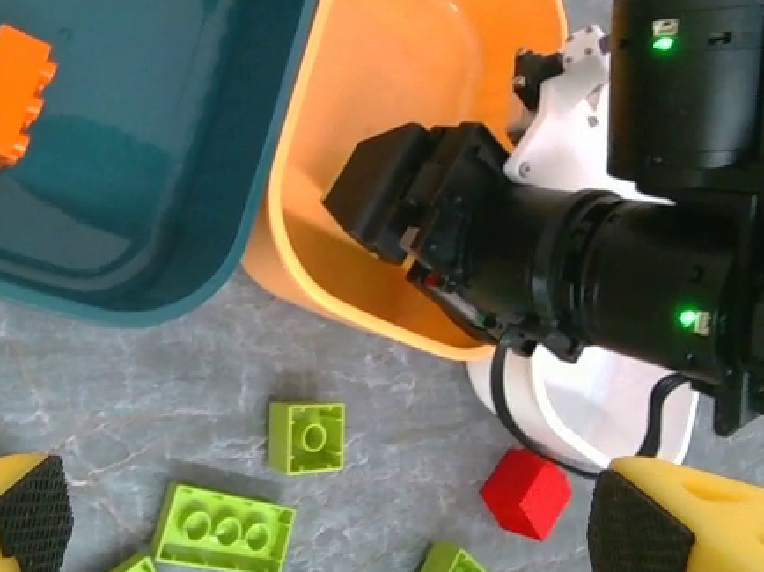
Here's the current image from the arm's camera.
Where is the orange lego at [6, 101] relative to the small green lego at [210, 530] in the image, left or right?
=> left
Is the small green lego at [210, 530] less wide than 0.6 in?
=> no
Picture-wise, is the small green lego at [210, 530] up or down from the orange lego at [6, 101]?
=> down
